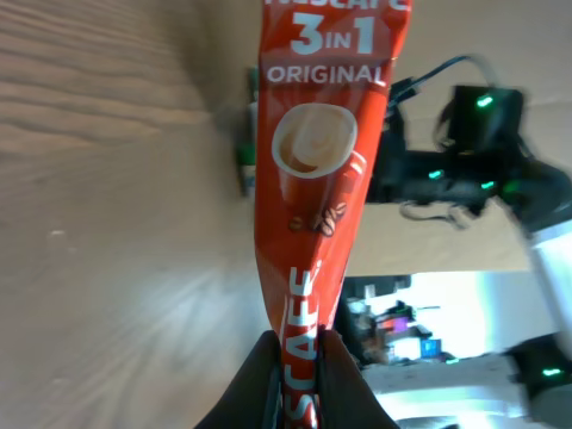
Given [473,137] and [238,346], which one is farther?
[238,346]

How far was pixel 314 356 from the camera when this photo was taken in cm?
8.2

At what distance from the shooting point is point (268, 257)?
8.5cm

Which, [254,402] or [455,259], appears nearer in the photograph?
[254,402]

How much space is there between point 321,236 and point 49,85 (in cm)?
26.8

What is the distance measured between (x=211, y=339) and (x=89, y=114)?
0.953 ft

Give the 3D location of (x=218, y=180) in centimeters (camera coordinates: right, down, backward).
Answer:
(-9.0, -4.6, -52.5)

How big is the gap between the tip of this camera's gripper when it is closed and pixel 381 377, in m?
0.481

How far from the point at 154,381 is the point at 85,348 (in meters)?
0.098

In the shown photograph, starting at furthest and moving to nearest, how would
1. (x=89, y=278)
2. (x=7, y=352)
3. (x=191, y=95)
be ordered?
1. (x=191, y=95)
2. (x=89, y=278)
3. (x=7, y=352)

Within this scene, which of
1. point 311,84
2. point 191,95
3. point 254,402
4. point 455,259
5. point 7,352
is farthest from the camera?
point 455,259

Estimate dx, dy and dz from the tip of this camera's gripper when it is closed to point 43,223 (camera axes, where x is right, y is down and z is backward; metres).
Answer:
(-0.160, -0.028, -0.160)

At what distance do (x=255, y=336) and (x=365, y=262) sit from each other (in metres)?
0.504

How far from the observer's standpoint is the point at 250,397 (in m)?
0.063

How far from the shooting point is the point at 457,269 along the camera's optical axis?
993 mm

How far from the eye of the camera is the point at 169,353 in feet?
1.264

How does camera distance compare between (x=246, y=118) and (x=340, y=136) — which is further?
(x=246, y=118)

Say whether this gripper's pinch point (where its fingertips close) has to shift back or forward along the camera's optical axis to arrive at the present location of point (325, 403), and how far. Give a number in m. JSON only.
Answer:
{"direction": "back", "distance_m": 0.029}

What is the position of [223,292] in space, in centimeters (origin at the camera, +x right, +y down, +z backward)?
(-8.3, 10.3, -51.6)

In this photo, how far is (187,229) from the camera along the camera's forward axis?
0.437m

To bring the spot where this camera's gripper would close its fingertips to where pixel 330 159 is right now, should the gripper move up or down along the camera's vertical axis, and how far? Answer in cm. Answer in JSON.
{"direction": "up", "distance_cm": 4.5}

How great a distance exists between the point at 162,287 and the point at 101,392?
0.110 metres

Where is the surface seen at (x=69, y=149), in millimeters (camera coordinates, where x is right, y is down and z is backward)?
(-155, -47, -280)

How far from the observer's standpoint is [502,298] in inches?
131.45

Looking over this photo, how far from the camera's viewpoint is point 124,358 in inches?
12.60

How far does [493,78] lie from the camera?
0.847m

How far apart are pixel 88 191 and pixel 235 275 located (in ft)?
0.954
